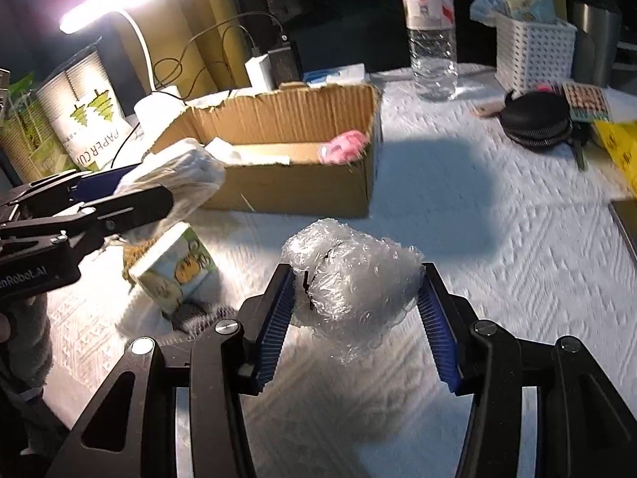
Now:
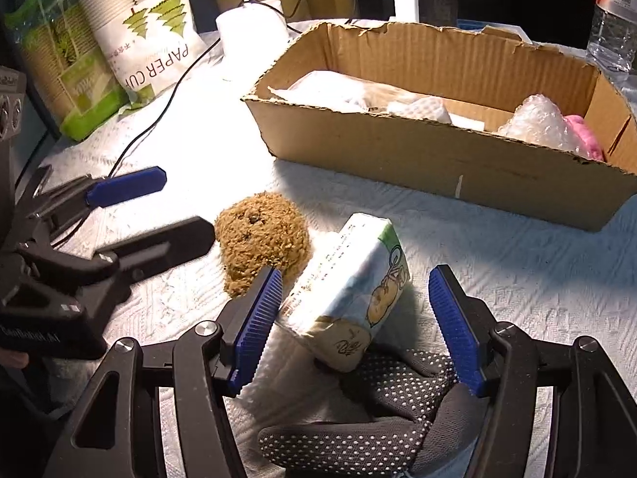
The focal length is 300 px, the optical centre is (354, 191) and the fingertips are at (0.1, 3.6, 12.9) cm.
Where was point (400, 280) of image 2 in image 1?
[201, 261]
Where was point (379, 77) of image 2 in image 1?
[230, 138]
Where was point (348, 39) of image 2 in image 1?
[205, 115]
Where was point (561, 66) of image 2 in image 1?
[344, 96]
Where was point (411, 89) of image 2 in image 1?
[251, 142]
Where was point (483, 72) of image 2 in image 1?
[290, 118]
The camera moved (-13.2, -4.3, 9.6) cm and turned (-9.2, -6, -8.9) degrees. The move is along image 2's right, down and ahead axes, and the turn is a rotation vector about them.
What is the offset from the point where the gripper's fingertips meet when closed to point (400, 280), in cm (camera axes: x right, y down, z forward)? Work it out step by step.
Same point in image 1: (201, 261)
Lens distortion: too large to triangulate
Depth: about 14.3 cm
Right of the camera: about 2.3 cm
Down from the camera: about 4.4 cm
From the fingertips = (right, down, depth) - fingertips = (2.3, 4.4, 14.3) - (0.1, 3.6, 12.9) = (2.2, 0.8, 1.4) cm
Between the fingers? maybe
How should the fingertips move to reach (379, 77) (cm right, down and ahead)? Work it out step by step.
Same point in image 1: (230, 138)
Lens distortion: too large to triangulate
Depth: about 26.9 cm
Right of the camera: about 2.4 cm
Down from the camera: about -10.8 cm
From the fingertips = (right, down, depth) - fingertips = (2.4, -10.8, 26.9) - (0.1, 3.6, 12.9) = (2.3, -14.4, 14.0) cm
Between the fingers? no
